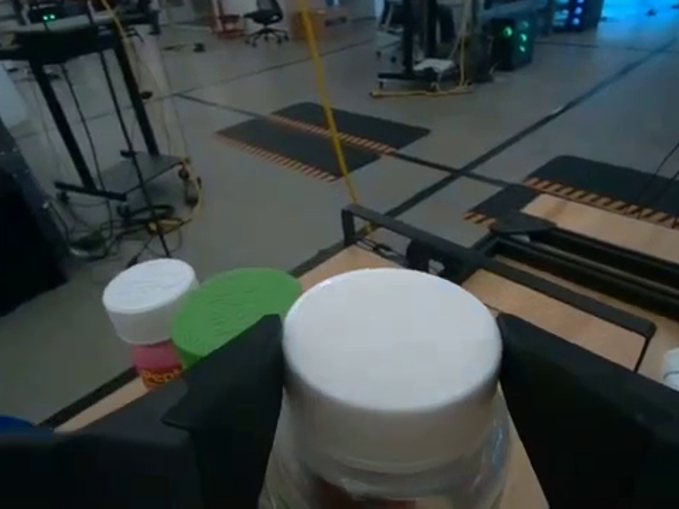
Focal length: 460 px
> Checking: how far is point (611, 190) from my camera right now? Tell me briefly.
2.27 m from the camera.
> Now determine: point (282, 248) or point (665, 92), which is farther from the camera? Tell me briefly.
point (665, 92)
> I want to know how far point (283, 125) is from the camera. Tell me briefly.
3.56 m or so.
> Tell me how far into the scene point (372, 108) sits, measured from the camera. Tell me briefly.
Looks like 3.69 m.
